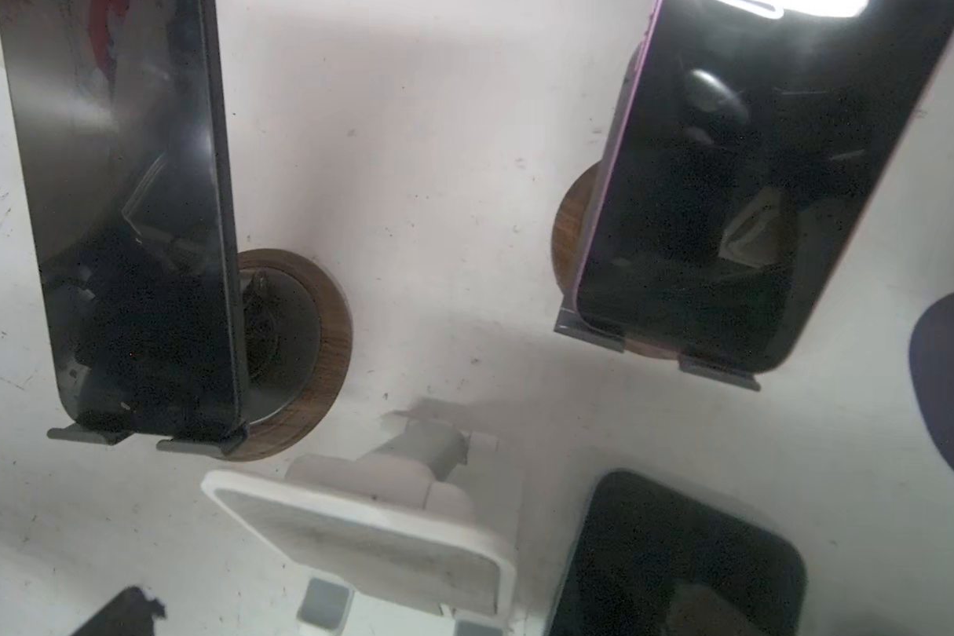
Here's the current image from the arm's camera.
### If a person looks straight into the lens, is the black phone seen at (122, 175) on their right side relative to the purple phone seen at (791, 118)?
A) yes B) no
A

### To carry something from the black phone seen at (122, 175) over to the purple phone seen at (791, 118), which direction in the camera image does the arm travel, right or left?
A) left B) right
B

